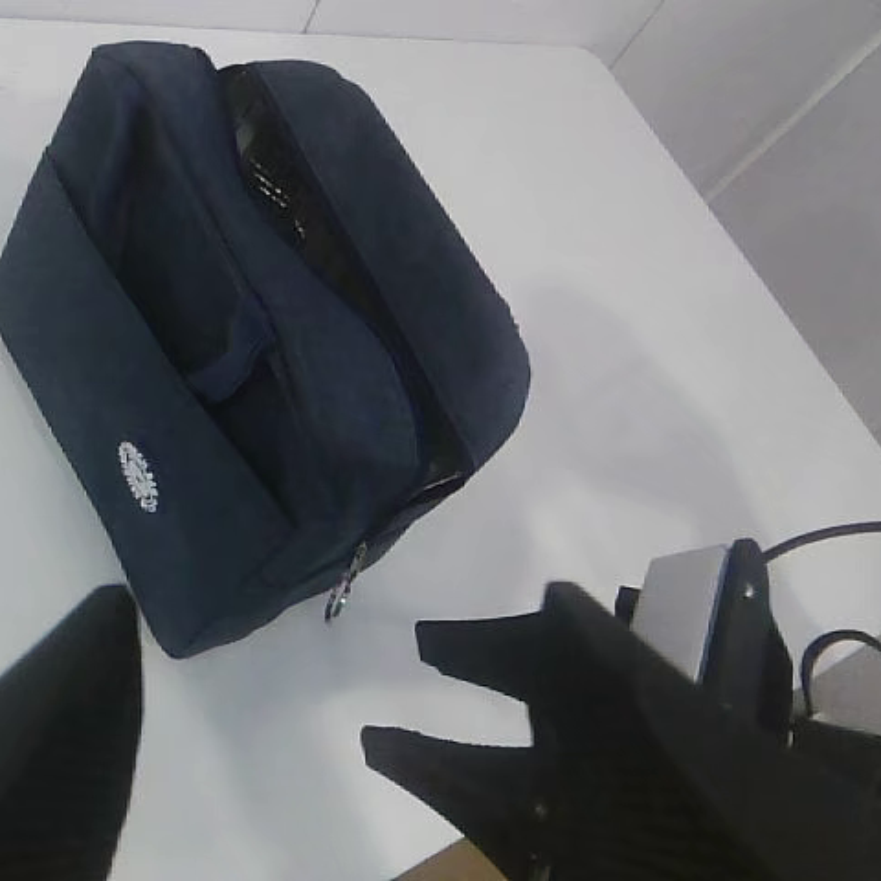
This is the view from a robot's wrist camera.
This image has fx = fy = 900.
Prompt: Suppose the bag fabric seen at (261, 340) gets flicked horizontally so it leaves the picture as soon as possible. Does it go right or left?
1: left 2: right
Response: 1

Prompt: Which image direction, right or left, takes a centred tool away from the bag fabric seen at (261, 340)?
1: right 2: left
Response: 1

